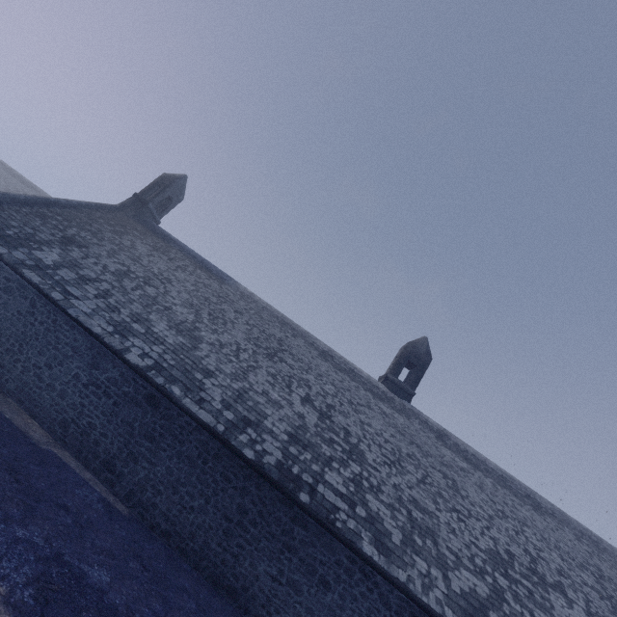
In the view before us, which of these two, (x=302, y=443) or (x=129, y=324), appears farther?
(x=129, y=324)

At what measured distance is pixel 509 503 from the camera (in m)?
13.7

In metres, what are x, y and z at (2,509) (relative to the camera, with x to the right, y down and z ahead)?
(-5.62, 3.69, 5.66)

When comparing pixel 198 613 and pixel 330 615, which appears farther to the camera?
pixel 330 615

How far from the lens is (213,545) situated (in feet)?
27.4

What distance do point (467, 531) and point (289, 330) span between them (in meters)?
11.3

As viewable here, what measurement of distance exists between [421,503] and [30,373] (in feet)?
45.2

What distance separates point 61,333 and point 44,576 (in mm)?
7363

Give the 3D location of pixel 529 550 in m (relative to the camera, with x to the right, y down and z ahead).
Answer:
(8.40, 9.21, 11.72)

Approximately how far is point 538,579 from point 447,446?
5387 millimetres

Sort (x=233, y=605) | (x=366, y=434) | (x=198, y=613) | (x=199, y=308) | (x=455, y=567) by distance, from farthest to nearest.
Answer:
(x=199, y=308)
(x=366, y=434)
(x=455, y=567)
(x=233, y=605)
(x=198, y=613)

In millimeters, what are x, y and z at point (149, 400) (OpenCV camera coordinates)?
(-4948, 2872, 9625)

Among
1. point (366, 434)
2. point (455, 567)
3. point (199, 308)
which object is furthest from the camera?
point (199, 308)

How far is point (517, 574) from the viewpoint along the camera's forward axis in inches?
410

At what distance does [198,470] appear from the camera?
898 cm

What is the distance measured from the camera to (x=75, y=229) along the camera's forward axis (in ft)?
48.0

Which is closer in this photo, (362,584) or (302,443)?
(362,584)

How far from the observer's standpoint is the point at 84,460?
29.2 ft

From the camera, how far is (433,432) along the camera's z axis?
15.7 metres

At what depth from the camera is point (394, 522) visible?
9.73 m

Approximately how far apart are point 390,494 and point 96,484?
29.8 feet

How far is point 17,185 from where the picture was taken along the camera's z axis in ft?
124

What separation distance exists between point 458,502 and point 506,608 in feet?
10.7
